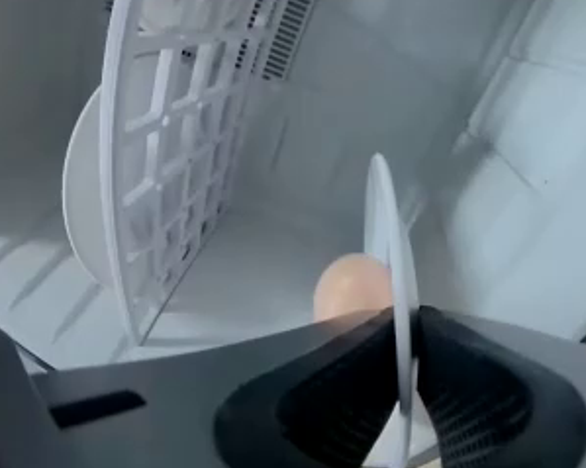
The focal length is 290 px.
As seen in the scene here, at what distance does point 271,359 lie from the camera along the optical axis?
80 mm

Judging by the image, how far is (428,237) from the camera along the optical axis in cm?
19.6

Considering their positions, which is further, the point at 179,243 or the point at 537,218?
the point at 179,243

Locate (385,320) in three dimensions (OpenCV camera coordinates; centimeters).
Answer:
(3.0, 3.1, 10.0)

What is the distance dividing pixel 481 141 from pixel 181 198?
0.634 ft

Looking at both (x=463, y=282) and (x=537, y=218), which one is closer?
(x=537, y=218)

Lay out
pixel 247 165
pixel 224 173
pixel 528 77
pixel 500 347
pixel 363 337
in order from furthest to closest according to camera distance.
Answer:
pixel 247 165
pixel 224 173
pixel 528 77
pixel 363 337
pixel 500 347

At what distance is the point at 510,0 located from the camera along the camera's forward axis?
0.444ft

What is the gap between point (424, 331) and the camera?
9.4 cm

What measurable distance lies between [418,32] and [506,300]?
205 millimetres

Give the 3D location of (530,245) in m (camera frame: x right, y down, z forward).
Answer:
(0.095, 0.010, 0.097)

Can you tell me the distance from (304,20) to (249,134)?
114 millimetres

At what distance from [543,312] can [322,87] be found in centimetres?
22.7

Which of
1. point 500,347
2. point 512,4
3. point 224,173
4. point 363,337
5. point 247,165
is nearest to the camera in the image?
point 500,347

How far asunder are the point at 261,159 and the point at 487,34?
0.766 ft

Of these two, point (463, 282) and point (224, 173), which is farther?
point (224, 173)

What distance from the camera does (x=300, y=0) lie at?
0.194 meters

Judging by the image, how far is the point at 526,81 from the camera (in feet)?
0.371

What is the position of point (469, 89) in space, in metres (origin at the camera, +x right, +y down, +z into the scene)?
(0.133, -0.114, 0.184)

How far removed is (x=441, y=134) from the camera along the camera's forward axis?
8.38 inches

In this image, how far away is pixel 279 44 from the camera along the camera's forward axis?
0.722 ft

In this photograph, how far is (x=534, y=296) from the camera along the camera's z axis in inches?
3.54

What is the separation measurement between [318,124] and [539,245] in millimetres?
208
